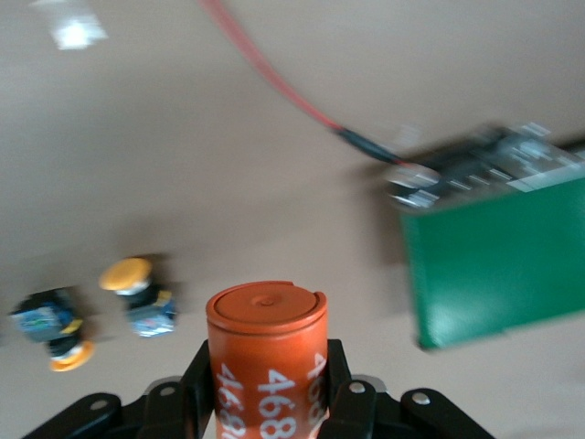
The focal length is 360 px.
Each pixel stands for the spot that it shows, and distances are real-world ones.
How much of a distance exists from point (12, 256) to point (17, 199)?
6.4 centimetres

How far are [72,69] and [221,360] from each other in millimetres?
246

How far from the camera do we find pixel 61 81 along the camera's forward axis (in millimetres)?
257

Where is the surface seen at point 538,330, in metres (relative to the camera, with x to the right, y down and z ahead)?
(0.295, 0.130, 0.426)

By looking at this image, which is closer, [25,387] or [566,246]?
[566,246]

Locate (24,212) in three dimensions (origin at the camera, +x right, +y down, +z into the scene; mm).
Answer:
(-235, -10, 305)

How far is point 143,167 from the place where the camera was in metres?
0.29

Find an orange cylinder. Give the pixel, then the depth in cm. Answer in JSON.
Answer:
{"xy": [267, 351], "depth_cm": 11.6}

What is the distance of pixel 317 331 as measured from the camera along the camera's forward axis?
12.4 centimetres

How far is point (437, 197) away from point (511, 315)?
5.64 inches

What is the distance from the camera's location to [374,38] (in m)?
0.26

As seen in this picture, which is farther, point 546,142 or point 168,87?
point 546,142

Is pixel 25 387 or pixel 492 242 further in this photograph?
pixel 25 387

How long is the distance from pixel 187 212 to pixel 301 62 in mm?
158

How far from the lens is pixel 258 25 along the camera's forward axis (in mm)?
248

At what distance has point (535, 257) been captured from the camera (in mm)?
280

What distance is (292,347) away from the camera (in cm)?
11.8

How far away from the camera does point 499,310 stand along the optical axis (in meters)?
0.31
